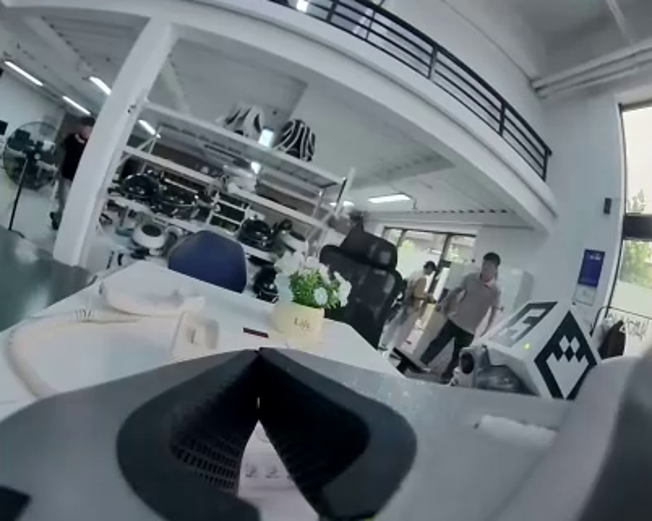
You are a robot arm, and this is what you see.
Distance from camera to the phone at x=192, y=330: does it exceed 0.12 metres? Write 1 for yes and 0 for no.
1
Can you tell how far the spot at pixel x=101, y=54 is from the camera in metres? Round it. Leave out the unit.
1.9
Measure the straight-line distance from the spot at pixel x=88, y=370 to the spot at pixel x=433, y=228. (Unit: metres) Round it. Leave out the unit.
5.1
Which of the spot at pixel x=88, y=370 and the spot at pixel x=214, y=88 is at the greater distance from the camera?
spot at pixel x=214, y=88
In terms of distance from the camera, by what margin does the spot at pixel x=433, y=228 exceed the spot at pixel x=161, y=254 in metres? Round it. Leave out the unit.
2.8
